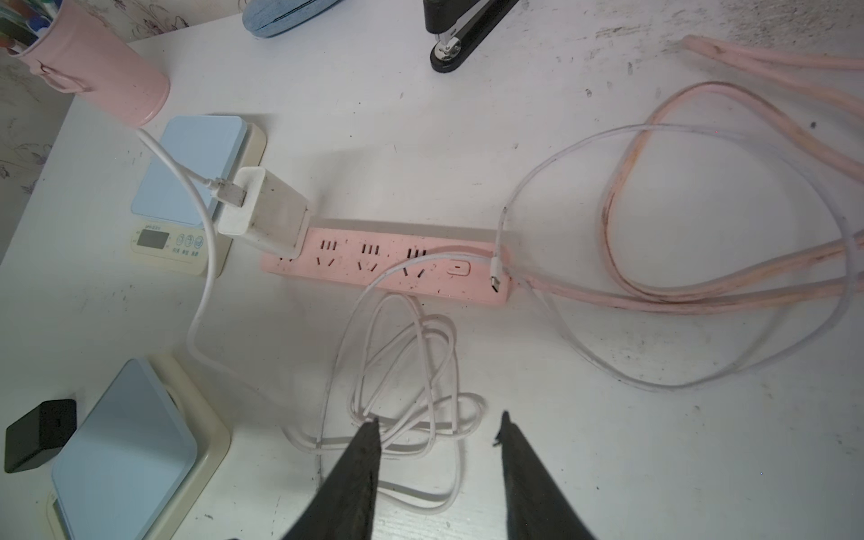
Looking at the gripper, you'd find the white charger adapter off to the left in this shot.
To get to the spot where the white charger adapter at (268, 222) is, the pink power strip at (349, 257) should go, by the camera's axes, 58 mm to the left, 26 mm up and 22 mm back.
